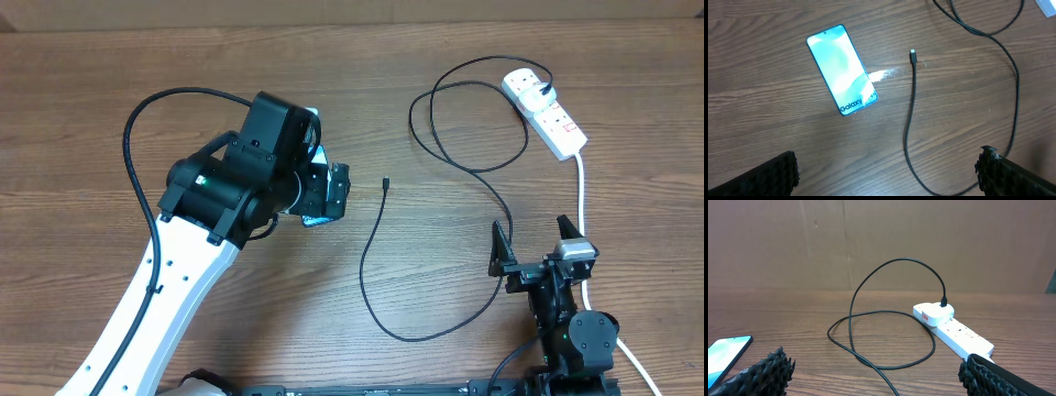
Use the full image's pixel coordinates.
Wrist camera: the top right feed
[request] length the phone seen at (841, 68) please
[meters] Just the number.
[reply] 0.156
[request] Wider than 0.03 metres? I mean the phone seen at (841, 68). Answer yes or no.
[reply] yes
